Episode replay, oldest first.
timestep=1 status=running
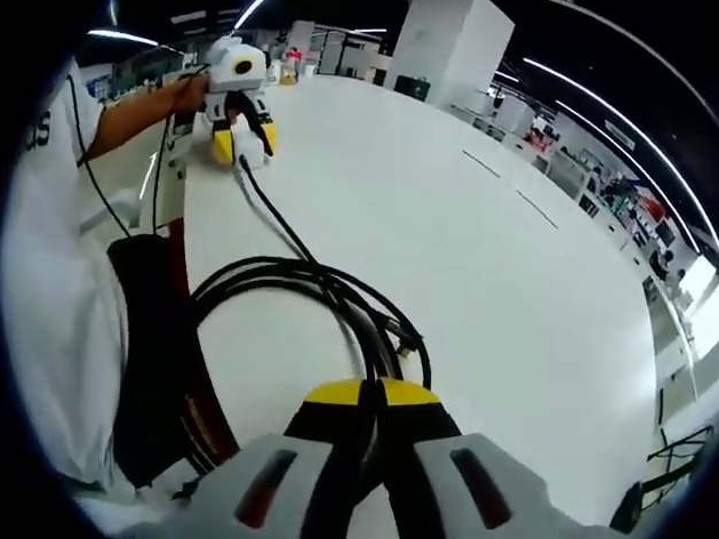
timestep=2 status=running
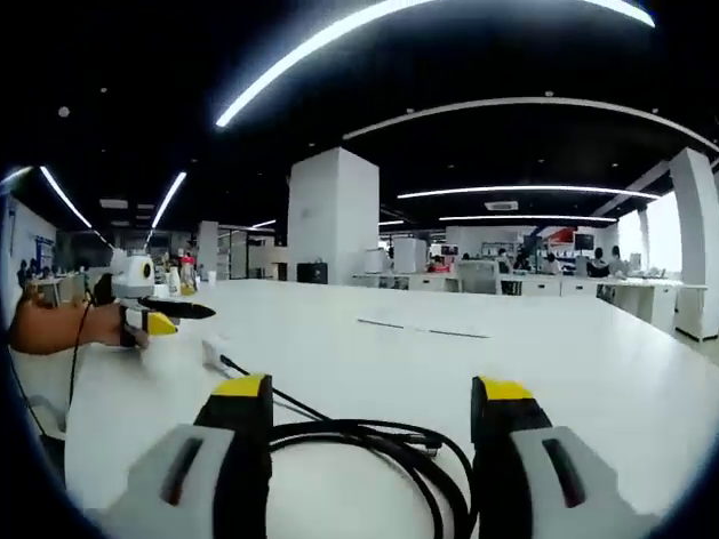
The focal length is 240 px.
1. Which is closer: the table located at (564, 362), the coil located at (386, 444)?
coil
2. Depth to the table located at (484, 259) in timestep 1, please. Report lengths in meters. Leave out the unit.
0.230
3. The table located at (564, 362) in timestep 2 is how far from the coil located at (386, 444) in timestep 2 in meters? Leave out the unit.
0.281
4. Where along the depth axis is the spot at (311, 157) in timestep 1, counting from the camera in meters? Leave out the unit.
0.301
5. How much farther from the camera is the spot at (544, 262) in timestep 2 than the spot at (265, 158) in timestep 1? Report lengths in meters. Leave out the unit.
4.097
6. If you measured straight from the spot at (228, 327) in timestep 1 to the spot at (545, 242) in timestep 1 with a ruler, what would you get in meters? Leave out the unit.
0.433
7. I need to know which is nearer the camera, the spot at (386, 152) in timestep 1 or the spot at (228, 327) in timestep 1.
spot at (228, 327) in timestep 1
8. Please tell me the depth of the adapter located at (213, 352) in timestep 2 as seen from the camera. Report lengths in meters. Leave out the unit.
0.260
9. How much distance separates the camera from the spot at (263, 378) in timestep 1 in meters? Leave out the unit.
0.117
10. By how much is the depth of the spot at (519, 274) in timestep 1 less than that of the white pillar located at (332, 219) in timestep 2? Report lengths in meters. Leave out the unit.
3.047
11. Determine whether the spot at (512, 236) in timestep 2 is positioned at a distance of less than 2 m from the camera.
no
